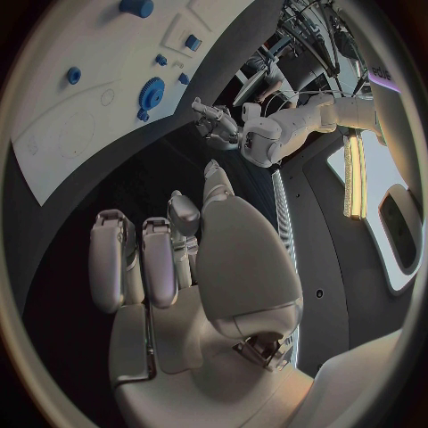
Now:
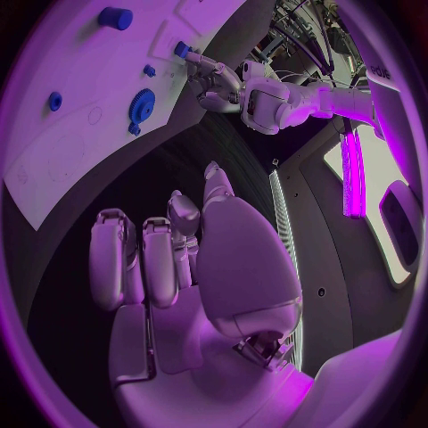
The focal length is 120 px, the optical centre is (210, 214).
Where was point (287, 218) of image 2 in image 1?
[288, 218]
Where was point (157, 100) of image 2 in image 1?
[166, 89]
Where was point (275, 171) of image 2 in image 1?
[277, 171]
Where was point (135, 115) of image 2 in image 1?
[144, 101]
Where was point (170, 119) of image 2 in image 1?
[177, 109]
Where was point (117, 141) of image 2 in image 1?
[125, 125]
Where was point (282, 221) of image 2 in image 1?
[283, 221]
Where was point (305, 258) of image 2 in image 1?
[304, 258]
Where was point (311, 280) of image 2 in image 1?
[310, 281]
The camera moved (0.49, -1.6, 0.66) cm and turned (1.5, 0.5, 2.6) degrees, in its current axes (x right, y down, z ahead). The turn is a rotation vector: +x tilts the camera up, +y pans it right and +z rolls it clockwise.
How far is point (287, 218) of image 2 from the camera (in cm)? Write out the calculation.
In image 1: (288, 218)
Lens distortion: too large to triangulate
Depth by eye ~ 188.1 cm
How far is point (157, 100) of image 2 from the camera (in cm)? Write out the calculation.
In image 1: (166, 89)
Lens distortion: too large to triangulate
Depth by eye ~ 21.2 cm
